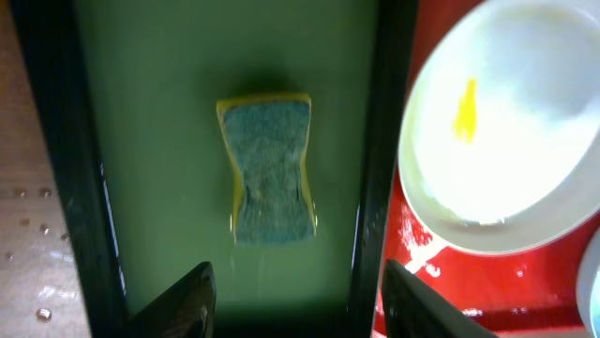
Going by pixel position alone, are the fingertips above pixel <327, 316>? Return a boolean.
True.
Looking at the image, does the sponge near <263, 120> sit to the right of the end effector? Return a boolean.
false
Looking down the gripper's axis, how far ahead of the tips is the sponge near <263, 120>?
Along where the gripper points, the separation between its tips and the sponge near <263, 120> is 10.2 centimeters.
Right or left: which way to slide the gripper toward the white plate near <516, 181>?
To center on the white plate near <516, 181>, the arm must translate right.
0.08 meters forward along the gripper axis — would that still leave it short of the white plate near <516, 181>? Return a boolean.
true
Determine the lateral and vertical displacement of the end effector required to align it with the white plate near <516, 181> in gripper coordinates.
To line the gripper up with the white plate near <516, 181> in its own frame, it should move 16.9 centimeters to the right and 4.0 centimeters down.
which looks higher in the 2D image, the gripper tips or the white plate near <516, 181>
The white plate near <516, 181> is higher in the 2D image.
